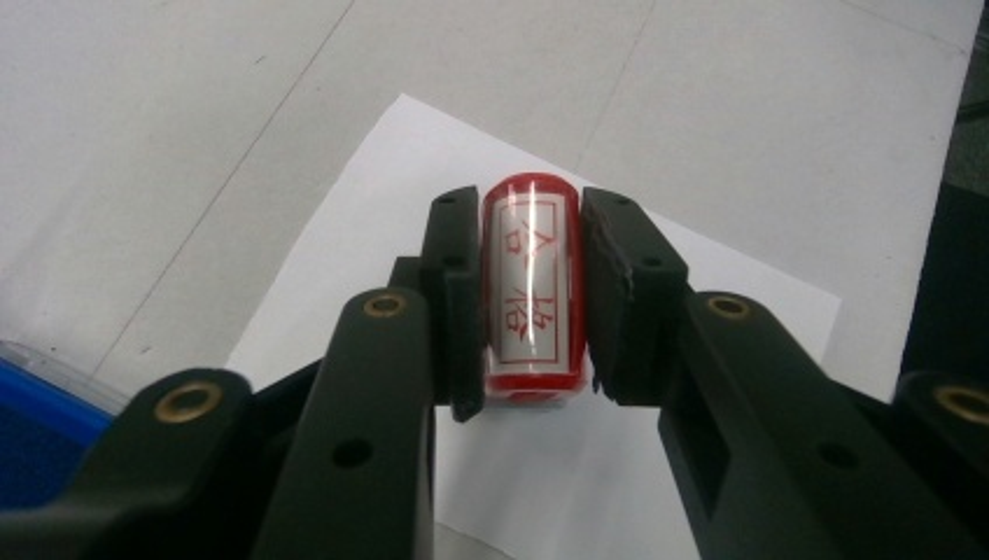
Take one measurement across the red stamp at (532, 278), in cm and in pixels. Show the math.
Physical size ~ 4.8 cm
Opposite edges: (530, 173), (536, 399)
Size in the image = sqrt((536 - 530)**2 + (399 - 173)**2) = 226 px
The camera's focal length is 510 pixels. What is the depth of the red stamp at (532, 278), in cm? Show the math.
Distance = focal length * physical size / size in the image = 510 * 4.8 / 226 = 10.8 cm
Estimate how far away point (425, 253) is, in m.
0.091
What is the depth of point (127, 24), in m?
0.161
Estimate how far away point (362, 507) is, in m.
0.048
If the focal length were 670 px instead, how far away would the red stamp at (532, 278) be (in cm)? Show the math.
Distance = focal length * physical size / size in the image = 670 * 4.8 / 226 = 14.2 cm
